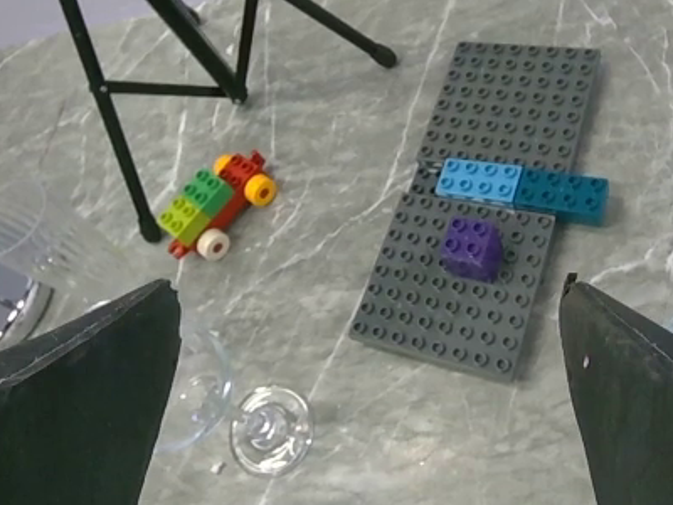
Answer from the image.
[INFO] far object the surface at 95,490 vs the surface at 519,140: the surface at 519,140
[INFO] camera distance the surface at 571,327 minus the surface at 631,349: 4 cm
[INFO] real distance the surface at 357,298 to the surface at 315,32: 31 cm
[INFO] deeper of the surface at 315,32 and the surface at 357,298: the surface at 315,32
